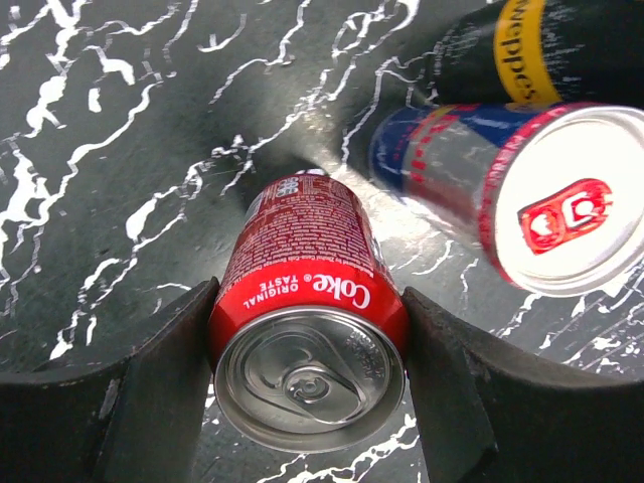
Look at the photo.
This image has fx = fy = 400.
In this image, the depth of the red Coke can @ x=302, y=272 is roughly 0.111 meters.
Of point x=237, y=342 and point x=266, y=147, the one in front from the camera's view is point x=237, y=342.
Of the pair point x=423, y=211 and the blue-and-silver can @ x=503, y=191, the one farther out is point x=423, y=211.
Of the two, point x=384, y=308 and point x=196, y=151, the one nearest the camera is point x=384, y=308.
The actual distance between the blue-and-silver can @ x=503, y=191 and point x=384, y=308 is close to 0.044 meters.
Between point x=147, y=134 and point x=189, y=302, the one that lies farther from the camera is point x=147, y=134.
